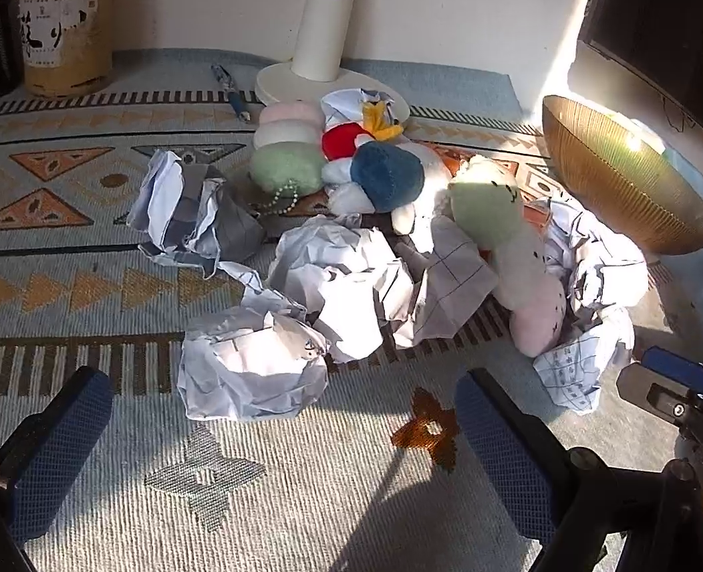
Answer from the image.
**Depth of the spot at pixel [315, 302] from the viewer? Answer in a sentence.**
Along the camera's viewing axis, the spot at pixel [315, 302] is 0.163 m out.

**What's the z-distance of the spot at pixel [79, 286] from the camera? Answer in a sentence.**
From the viewpoint of this photo, the spot at pixel [79, 286] is 0.170 m away.

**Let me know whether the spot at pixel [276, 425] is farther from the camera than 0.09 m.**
Yes

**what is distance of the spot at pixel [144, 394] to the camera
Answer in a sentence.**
In camera coordinates, the spot at pixel [144, 394] has a depth of 0.149 m.

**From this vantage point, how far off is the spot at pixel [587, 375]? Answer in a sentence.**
The spot at pixel [587, 375] appears at a camera distance of 0.188 m.

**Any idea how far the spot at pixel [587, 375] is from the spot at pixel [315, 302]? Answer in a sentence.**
The segment joining the spot at pixel [587, 375] and the spot at pixel [315, 302] has a length of 0.148 m.

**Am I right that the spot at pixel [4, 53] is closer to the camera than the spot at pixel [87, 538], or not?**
No

